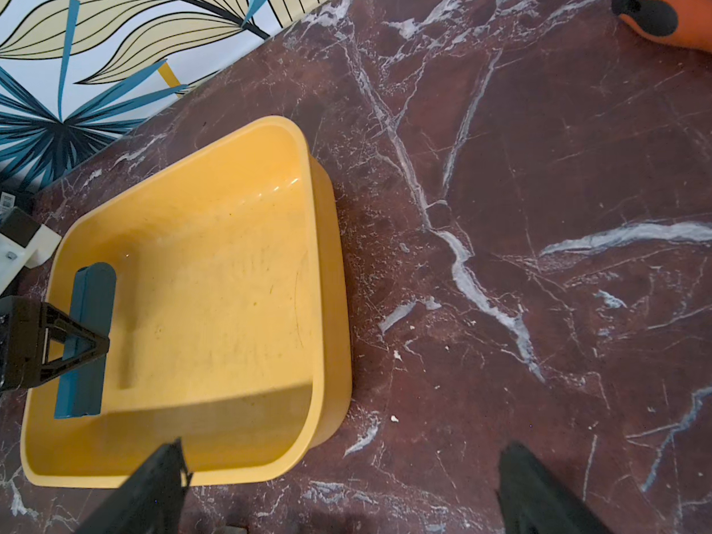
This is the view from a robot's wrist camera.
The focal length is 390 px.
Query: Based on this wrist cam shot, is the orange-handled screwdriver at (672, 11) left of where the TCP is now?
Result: No.
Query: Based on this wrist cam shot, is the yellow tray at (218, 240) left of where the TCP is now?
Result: Yes.
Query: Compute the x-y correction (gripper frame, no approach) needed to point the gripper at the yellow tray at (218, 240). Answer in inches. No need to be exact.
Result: Go 5 in left and 4 in down.
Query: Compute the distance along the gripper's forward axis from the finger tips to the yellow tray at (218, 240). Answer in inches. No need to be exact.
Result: I'd say 12 in.
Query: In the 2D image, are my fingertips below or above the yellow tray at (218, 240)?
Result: The fingertips appear below the yellow tray at (218, 240) in the 2D image.
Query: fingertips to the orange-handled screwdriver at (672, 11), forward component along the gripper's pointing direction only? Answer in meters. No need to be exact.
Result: About 0.20 m, forward only.
